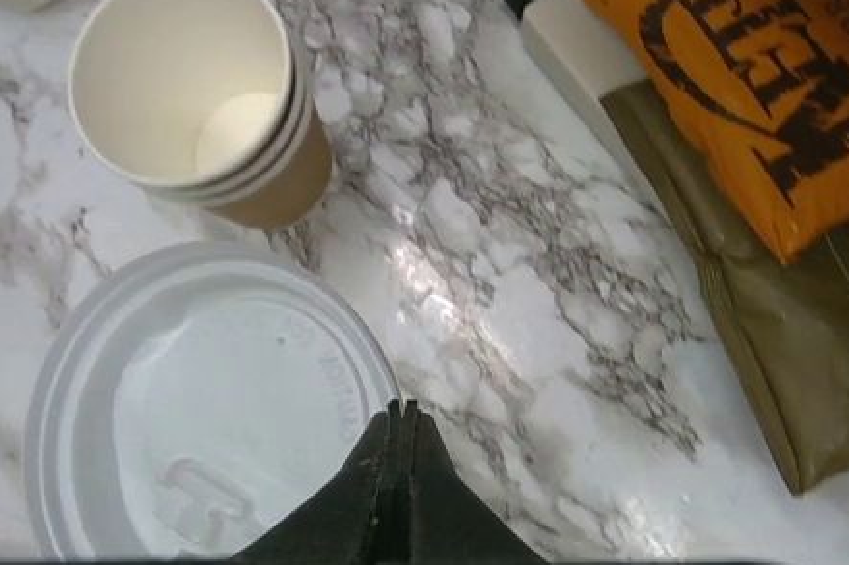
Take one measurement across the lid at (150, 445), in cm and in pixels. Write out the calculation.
Real size ~ 8.7 cm
Edges: (43, 552), (316, 280)
Size in pixels = sqrt((316 - 43)**2 + (552 - 280)**2) = 385 px
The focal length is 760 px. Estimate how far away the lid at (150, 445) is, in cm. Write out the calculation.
Depth = focal length * real size / size in pixels = 760 * 8.7 / 385 = 17.2 cm
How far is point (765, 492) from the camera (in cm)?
35.2
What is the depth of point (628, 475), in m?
0.359
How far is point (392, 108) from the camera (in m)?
0.397
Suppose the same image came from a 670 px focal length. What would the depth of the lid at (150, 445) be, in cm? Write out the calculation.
Depth = focal length * real size / size in pixels = 670 * 8.7 / 385 = 15.1 cm
